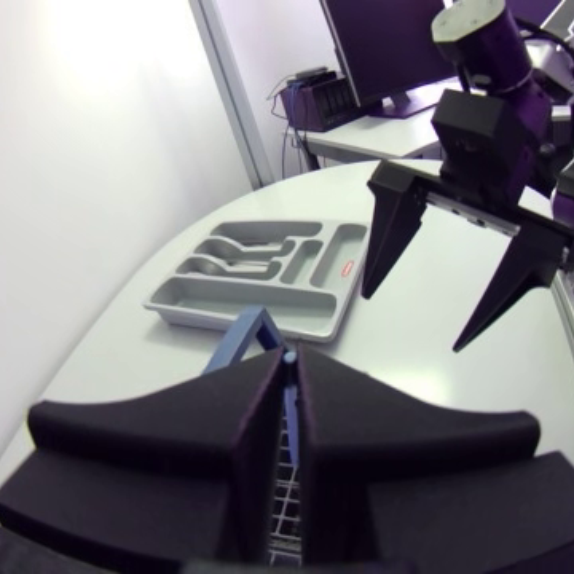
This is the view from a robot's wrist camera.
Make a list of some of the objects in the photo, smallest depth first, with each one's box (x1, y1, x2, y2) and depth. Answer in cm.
- gray cutlery tray: [144, 220, 368, 341], 57.7 cm
- black computer monitor: [320, 0, 454, 118], 118.4 cm

